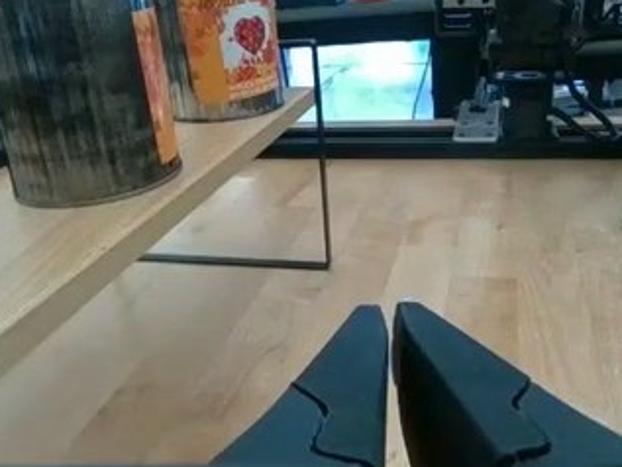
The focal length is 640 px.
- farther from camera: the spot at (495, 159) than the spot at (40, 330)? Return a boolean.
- true
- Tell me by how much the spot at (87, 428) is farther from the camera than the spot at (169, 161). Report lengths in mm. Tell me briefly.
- Something like 76 millimetres.
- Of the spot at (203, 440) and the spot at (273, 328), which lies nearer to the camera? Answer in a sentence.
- The spot at (203, 440) is the nearer one.
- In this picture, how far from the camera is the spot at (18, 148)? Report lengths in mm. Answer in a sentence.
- Its depth is about 262 millimetres.
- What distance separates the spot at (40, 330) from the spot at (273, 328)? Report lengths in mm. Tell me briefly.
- Straight line: 257 millimetres.
